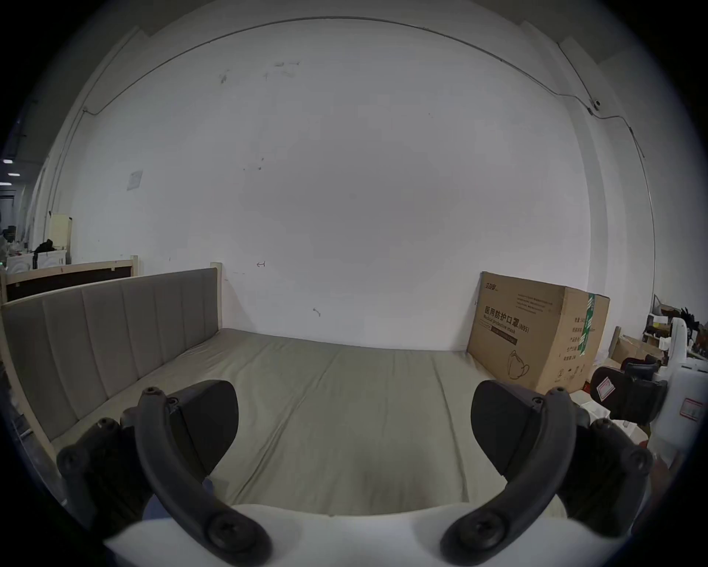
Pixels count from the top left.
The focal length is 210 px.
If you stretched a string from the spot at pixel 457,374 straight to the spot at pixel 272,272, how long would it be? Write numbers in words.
One hundred seven centimetres.
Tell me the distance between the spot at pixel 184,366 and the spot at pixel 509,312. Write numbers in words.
One hundred forty-four centimetres.
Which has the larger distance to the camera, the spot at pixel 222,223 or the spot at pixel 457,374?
The spot at pixel 222,223.
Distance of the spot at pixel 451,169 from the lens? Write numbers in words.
One hundred one centimetres.
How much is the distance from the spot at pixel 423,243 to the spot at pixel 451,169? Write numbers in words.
Forty-nine centimetres.
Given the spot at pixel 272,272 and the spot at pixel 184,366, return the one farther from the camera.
The spot at pixel 272,272.
